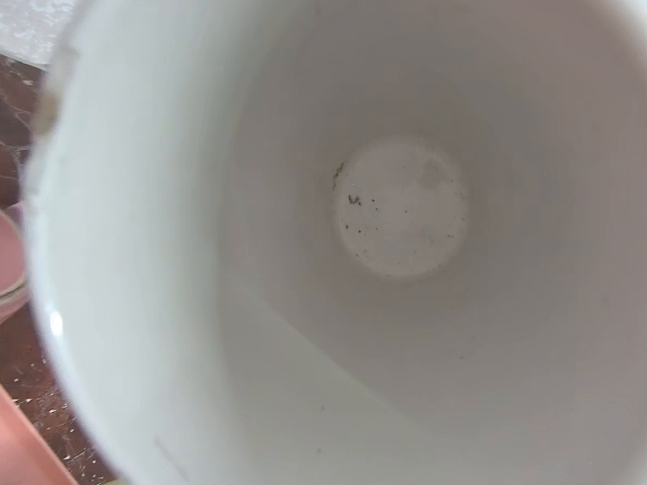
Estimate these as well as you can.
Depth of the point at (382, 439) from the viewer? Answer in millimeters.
72
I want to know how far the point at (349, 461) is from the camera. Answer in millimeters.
67
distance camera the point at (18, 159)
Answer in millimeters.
454
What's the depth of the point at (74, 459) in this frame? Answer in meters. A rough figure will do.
0.32
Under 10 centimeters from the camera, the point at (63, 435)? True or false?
False
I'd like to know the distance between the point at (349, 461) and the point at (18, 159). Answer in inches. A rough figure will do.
21
